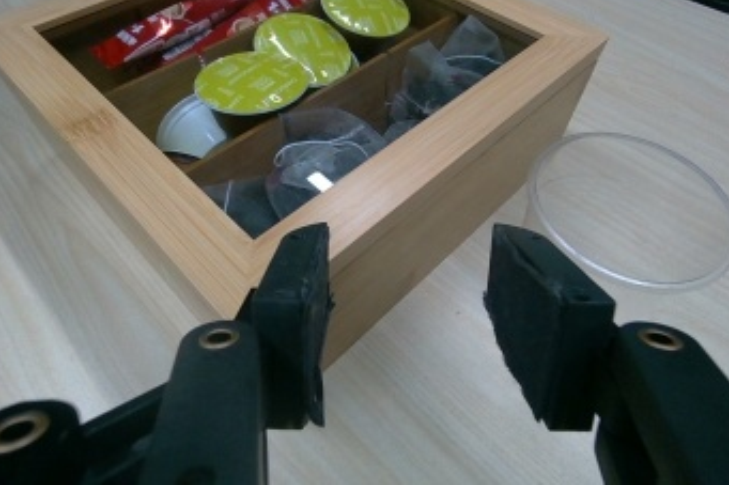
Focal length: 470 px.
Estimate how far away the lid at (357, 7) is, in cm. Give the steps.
Physical size ~ 5.1 cm
Endpoints: (323, 7), (407, 7)
Size in the image = 407 - 323 = 84 px
Depth = focal length * physical size / size in the image = 470 * 5.1 / 84 = 28.5 cm
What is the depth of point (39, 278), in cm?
24.3
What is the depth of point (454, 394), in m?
0.212
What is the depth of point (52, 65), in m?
0.210
